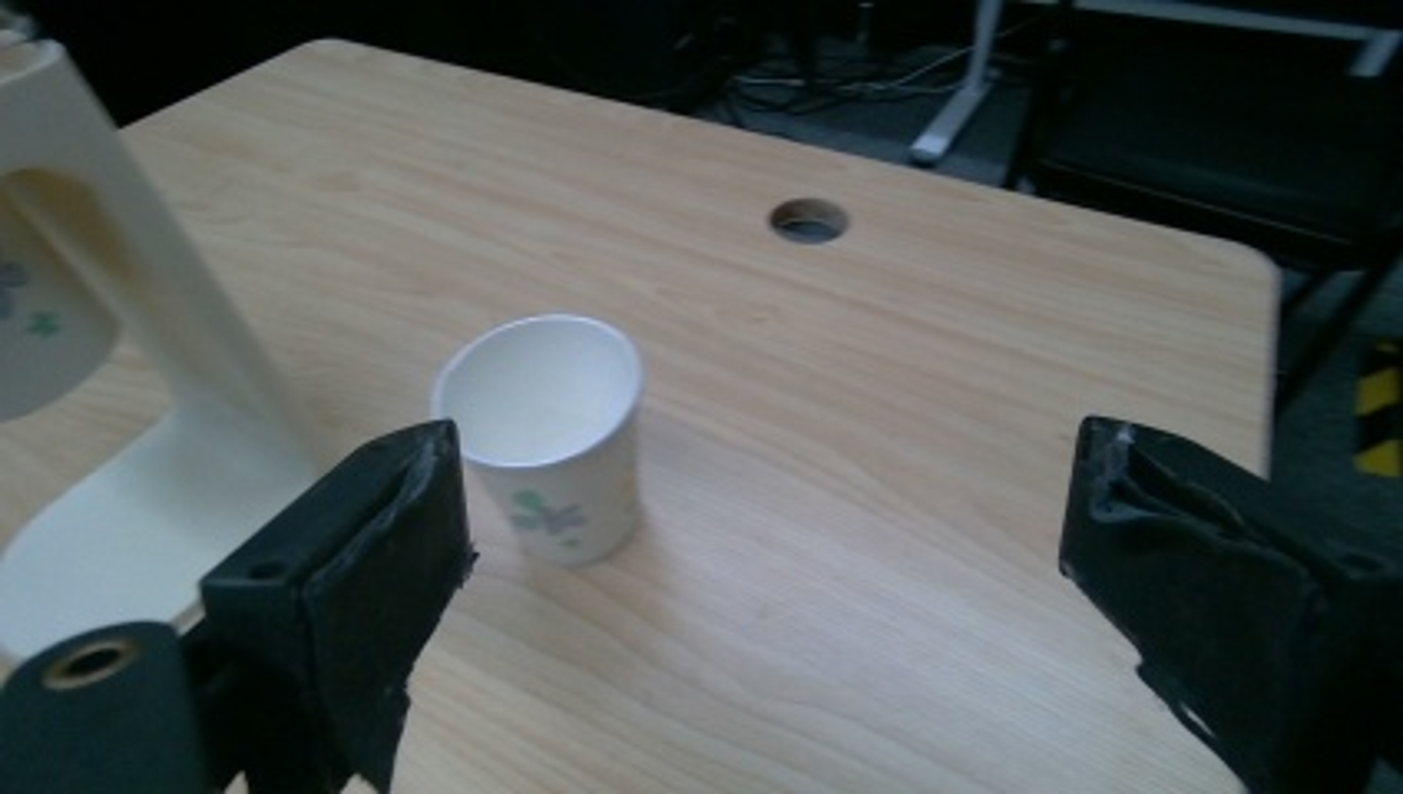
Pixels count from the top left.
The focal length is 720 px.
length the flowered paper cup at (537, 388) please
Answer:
It's 9.4 cm long.
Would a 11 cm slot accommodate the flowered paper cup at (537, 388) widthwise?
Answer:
Yes.
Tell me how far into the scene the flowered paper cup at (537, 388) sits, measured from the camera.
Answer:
I'd say 27.9 cm.
